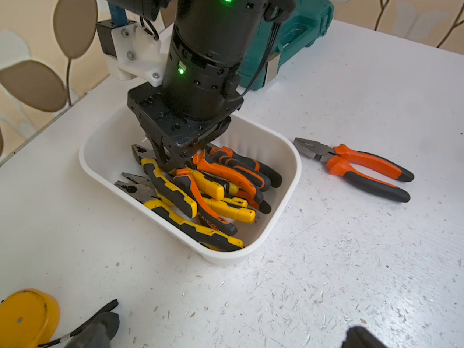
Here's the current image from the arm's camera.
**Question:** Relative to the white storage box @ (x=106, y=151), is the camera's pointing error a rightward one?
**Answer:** yes

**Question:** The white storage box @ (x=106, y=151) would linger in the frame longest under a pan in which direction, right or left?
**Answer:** left

